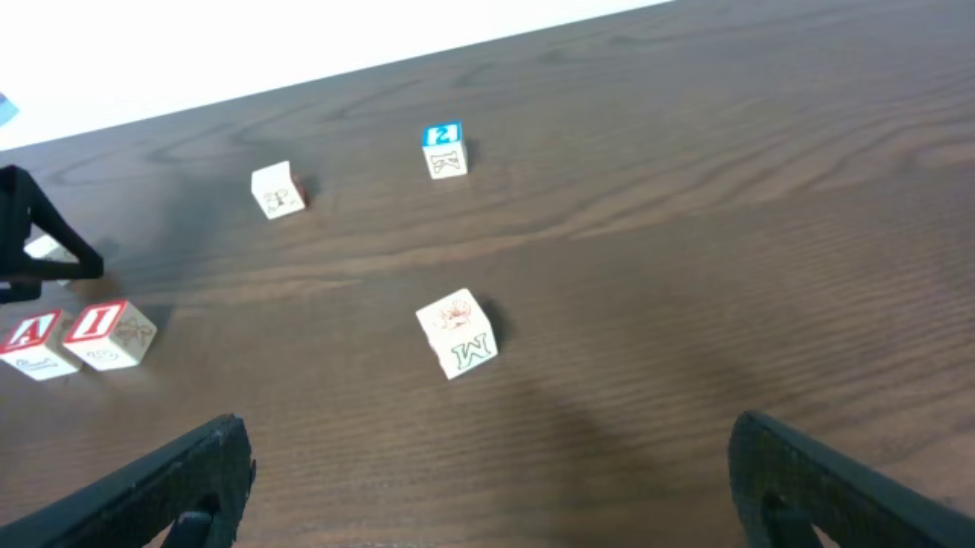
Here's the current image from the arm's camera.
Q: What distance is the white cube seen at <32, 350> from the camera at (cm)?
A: The camera is 29.5 centimetres from the white cube seen at <32, 350>.
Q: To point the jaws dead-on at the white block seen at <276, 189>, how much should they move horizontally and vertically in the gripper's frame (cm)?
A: Aligning the claw with the white block seen at <276, 189> in the gripper's own frame takes 15.9 centimetres left and 2.7 centimetres down.
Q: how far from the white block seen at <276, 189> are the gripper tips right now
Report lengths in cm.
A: It measures 33.5 centimetres.
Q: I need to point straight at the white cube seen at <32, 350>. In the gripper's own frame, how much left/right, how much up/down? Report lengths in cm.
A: To line the gripper up with the white cube seen at <32, 350> in its own frame, it should move 27.2 centimetres left and 9.4 centimetres down.
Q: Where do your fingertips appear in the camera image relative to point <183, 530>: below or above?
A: The fingertips appear above point <183, 530> in the camera image.
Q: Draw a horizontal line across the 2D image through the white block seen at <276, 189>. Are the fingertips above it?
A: No.
